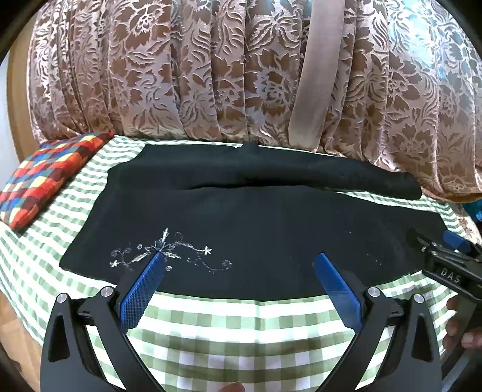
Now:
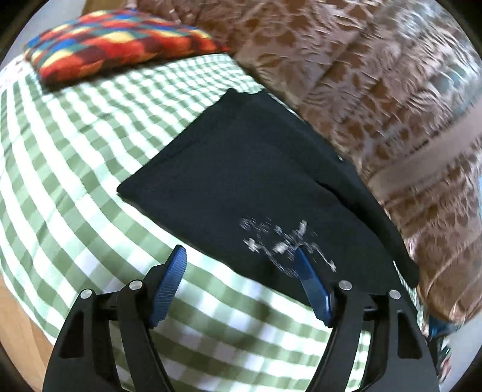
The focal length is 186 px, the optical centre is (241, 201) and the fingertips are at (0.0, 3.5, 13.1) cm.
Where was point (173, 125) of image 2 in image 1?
[82, 218]
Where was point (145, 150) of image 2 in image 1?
[69, 240]
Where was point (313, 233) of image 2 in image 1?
[176, 233]
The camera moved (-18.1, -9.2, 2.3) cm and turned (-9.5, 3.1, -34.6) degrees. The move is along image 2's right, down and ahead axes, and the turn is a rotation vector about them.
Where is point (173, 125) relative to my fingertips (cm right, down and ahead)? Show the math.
Match in image 1: (82, 218)
Lens distortion: too large to triangulate
Depth by eye ≈ 19.8 cm
Right of the camera ≈ -8.1 cm
Down from the camera ≈ -9.1 cm
Offset = (right, down, depth) - fingertips = (-8.1, -9.1, 19.8) - (0.0, 3.5, 13.1) = (-8.1, -12.6, 6.7) cm
Would the fingertips close on that exact spot? no
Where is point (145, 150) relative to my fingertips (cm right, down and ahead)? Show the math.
Match in image 1: (69, 240)
Lens distortion: too large to triangulate
Depth by eye ≈ 16.0 cm
Right of the camera ≈ -9.4 cm
Down from the camera ≈ -5.0 cm
Offset = (right, down, depth) - fingertips = (-9.4, -5.0, 16.0) - (0.0, 3.5, 13.1) = (-9.4, -8.5, 2.9) cm
Would the fingertips close on that exact spot? no
